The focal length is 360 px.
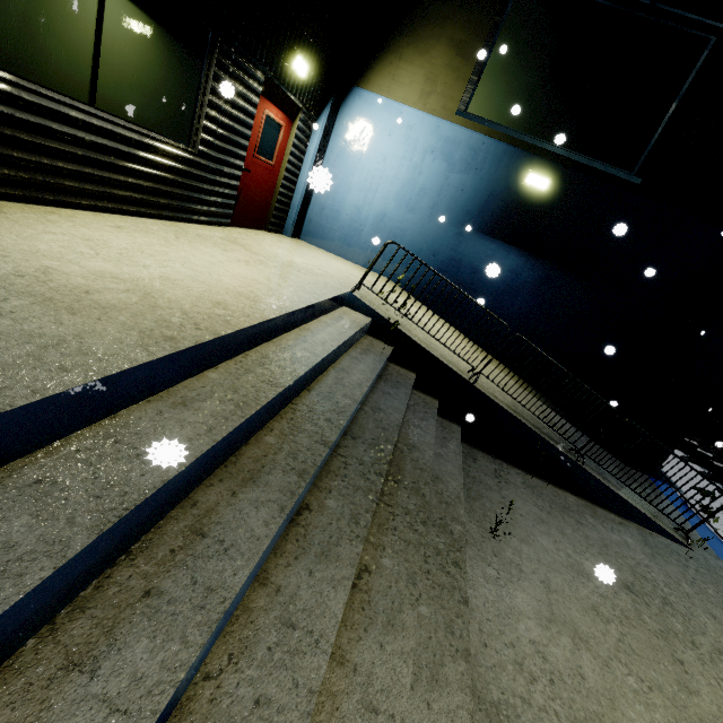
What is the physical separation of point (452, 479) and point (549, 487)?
230 cm

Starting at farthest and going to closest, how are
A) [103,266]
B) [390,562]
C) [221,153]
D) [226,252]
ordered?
[221,153] > [226,252] > [103,266] > [390,562]

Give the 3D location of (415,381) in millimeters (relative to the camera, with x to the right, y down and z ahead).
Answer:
(869, 320, 5852)

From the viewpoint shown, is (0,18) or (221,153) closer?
(0,18)

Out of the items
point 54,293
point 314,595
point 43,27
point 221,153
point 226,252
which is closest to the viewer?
point 314,595

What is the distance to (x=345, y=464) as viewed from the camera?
3053 mm

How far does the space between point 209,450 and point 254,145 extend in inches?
253

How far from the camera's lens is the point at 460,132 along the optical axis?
305 inches

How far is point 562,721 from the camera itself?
257cm

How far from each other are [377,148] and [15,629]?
9194 mm

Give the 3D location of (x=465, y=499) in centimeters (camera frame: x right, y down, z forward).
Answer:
(131, 173, 452)

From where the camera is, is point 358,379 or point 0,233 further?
point 358,379

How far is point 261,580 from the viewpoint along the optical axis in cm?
192

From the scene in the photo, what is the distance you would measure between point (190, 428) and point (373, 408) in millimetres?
2446

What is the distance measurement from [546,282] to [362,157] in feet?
16.7

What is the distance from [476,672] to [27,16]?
635 cm

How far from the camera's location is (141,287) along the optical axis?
2766 mm

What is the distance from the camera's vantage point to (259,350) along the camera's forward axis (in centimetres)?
317

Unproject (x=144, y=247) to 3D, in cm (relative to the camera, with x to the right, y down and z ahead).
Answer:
(-221, -115, 368)

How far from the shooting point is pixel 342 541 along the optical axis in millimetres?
2338

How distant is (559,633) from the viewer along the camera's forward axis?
10.6 feet

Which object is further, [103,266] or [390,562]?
[103,266]

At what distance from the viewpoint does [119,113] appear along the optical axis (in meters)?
4.08
